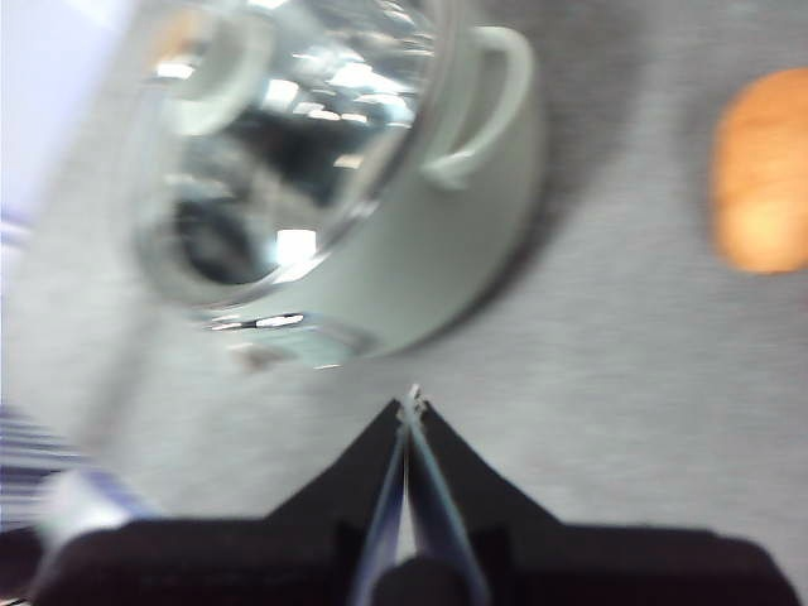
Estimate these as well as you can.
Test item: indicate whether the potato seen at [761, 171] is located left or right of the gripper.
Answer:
Right, as far as I can tell.
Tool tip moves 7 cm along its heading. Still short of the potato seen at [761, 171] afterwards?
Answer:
Yep
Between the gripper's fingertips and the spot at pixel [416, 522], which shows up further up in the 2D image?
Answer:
The gripper's fingertips are further up in the 2D image.
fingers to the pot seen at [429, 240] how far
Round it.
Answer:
Something like 0.17 m.
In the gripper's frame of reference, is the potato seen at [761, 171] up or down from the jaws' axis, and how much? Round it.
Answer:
Move 0.04 m up.
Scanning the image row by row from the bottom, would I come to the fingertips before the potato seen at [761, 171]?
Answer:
Yep.
